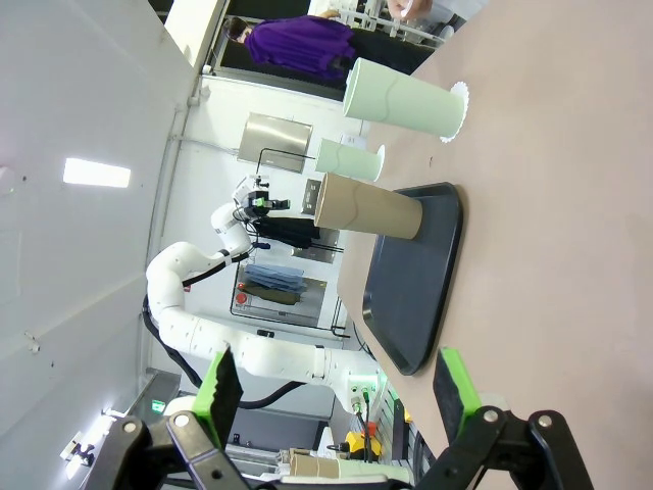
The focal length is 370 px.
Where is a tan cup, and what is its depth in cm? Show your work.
Location: (350, 204)
Opposite edges: (317, 199), (421, 214)
Span in the image = √((421 - 317)² + (214 - 199)²) = 105 px
Actual span ≈ 16.1 cm
Depth = focal length · actual span / span in the image = 370 · 16.1 / 105 = 56.7 cm
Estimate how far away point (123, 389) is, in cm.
356.9
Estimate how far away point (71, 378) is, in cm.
238.4
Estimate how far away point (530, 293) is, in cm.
28.4
